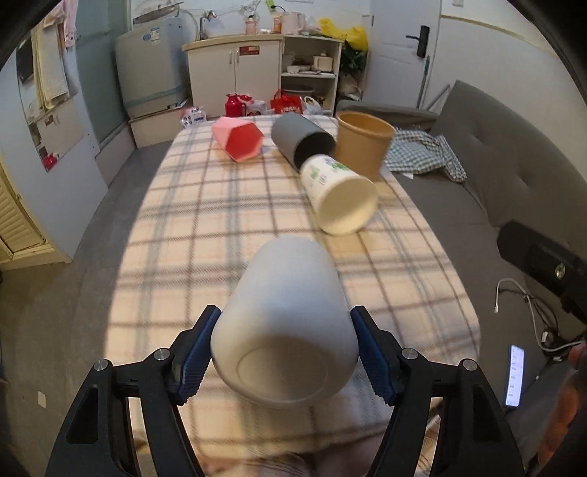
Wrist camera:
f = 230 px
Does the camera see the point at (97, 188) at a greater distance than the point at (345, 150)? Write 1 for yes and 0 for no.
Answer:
1
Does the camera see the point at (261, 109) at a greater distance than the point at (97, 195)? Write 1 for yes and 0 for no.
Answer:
1
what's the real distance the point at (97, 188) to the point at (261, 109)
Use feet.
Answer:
Approx. 4 feet.
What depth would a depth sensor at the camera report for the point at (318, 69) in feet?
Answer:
Approx. 5 feet.
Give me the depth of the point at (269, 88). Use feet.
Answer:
Approx. 5 feet.
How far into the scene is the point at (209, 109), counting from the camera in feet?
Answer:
Approx. 5 feet.
